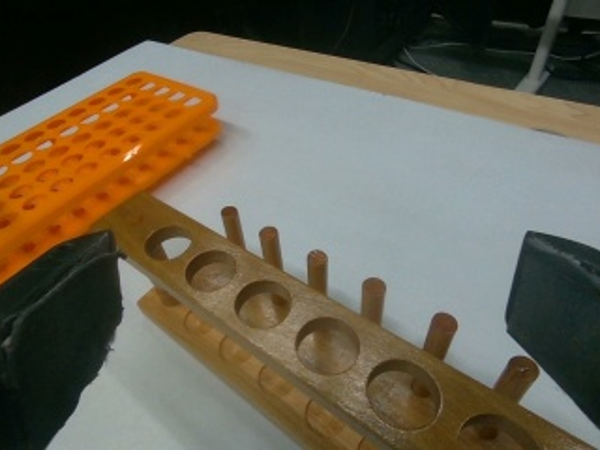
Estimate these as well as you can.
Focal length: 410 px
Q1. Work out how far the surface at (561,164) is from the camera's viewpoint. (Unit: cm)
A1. Looks like 33.3 centimeters.

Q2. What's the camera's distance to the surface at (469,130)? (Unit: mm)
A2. Somewhere near 376 millimeters.

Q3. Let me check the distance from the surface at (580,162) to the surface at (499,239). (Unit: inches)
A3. Somewhere around 4.4 inches.

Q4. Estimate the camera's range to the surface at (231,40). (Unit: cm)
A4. 62.8 centimeters or so.

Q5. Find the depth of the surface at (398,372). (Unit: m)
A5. 0.147 meters or so.

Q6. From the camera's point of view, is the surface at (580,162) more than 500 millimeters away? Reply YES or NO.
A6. NO

